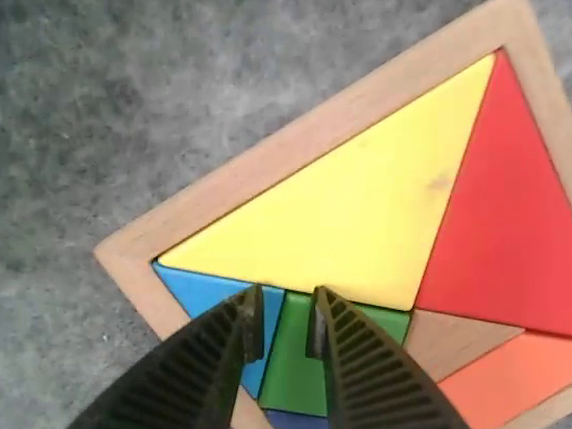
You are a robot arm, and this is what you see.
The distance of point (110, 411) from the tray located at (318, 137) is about 0.07 metres.
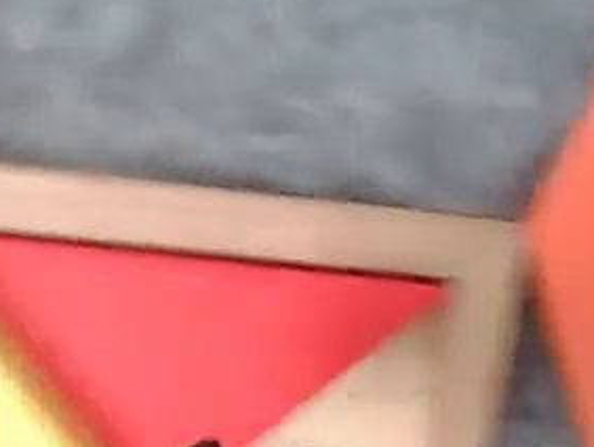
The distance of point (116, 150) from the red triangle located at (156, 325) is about 0.03 metres.
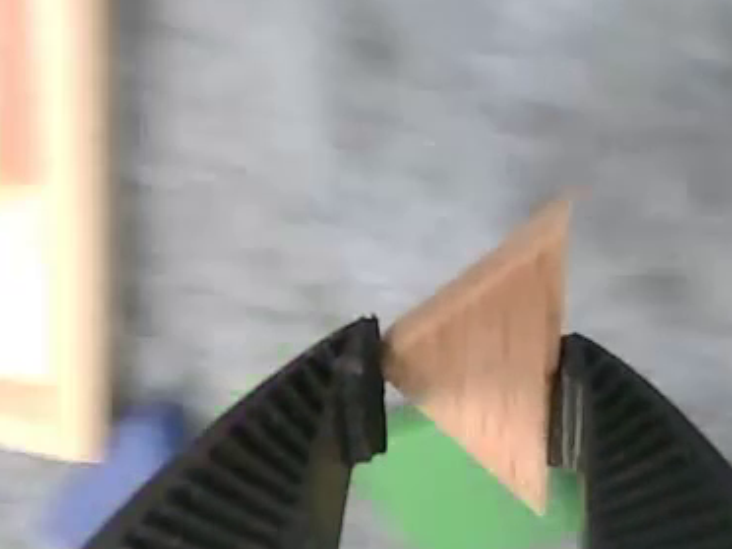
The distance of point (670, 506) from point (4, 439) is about 0.13 metres.
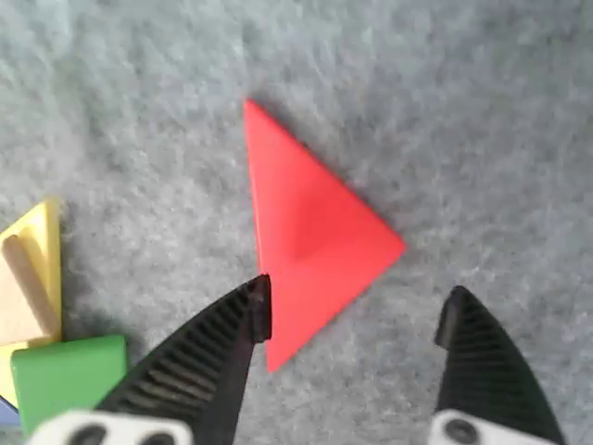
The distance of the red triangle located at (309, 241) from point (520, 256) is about 0.08 metres.
